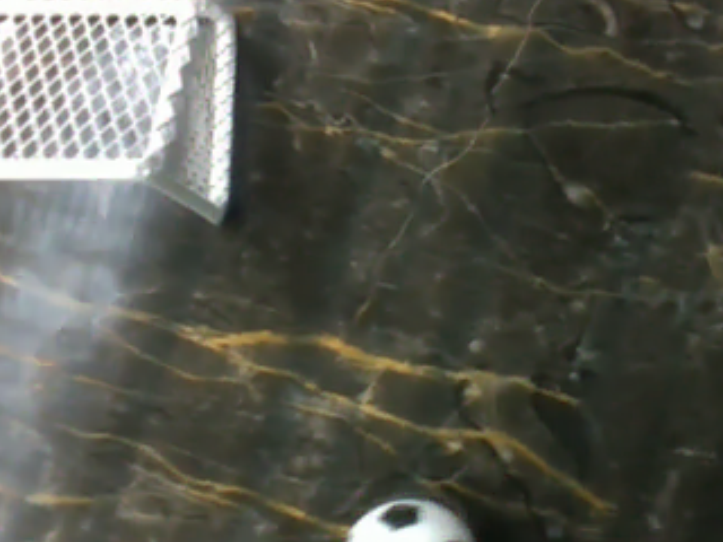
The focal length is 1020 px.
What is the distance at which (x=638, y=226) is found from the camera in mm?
277

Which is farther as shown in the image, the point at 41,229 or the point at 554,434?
the point at 41,229

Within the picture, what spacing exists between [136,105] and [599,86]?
0.132 metres

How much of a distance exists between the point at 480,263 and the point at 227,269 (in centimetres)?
7.2

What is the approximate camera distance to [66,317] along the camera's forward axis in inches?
11.71

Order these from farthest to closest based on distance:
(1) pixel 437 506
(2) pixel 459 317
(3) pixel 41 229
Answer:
(3) pixel 41 229
(2) pixel 459 317
(1) pixel 437 506

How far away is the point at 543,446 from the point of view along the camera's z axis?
273mm

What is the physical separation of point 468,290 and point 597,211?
0.042 metres

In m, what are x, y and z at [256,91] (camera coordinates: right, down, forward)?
(-0.030, -0.052, 0.299)

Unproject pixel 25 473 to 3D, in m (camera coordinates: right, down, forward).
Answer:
(-0.093, 0.056, 0.293)

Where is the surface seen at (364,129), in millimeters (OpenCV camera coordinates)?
(1, -40, 293)

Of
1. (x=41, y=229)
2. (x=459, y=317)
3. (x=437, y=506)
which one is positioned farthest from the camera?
(x=41, y=229)

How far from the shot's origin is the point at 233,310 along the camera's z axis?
0.954 feet

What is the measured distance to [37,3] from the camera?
1.012 ft

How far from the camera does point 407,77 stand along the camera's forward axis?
0.962 feet

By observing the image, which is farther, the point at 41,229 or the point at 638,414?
the point at 41,229

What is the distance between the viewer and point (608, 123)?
0.283 meters

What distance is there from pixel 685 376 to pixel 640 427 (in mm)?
19

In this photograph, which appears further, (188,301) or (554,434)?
(188,301)

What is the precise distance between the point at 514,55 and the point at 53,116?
0.134 m

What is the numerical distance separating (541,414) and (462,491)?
3.0 centimetres

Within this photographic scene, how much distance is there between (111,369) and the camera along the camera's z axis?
0.963 feet

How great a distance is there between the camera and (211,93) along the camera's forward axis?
0.282 meters
